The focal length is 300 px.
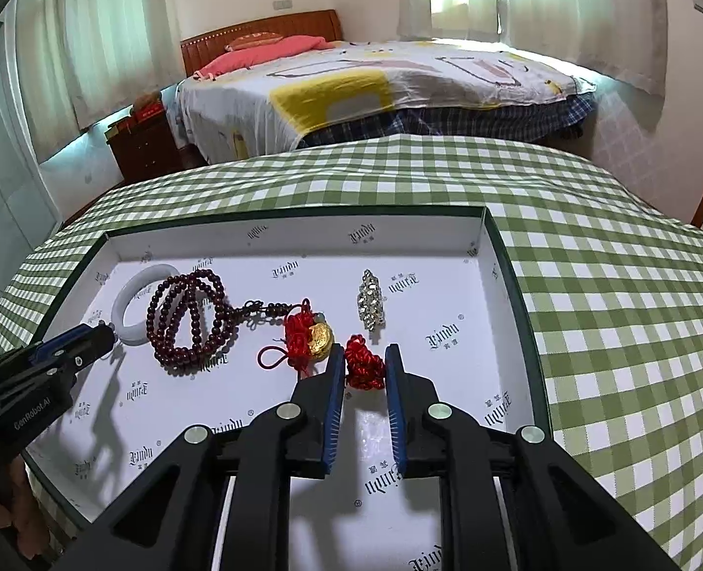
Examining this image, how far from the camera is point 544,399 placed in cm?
8.7

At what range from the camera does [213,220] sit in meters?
0.198

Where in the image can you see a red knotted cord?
[365, 368]

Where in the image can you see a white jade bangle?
[119, 314]

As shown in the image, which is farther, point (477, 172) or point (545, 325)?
point (477, 172)

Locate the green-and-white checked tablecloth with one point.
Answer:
(635, 306)

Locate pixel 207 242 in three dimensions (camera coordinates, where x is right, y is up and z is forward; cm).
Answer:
(-10.9, 3.2, 20.9)

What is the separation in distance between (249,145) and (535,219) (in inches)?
21.22

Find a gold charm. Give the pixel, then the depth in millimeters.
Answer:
[320,342], 146 millimeters

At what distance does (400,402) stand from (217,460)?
0.054 metres

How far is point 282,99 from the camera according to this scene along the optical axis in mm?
389

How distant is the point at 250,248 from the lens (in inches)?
8.18

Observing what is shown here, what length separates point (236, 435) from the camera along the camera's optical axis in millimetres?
72

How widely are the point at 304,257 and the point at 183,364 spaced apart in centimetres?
10.5

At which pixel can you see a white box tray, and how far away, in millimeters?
(292, 238), 198 millimeters

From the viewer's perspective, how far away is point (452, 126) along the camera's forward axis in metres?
0.580

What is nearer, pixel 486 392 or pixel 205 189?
pixel 486 392

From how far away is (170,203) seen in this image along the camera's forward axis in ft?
1.014

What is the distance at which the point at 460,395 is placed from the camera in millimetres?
127

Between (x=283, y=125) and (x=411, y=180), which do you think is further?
(x=283, y=125)

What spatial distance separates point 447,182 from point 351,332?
0.165m

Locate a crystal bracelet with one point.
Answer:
(371,301)

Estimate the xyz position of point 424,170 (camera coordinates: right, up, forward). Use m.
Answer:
(0.081, 0.128, 0.312)
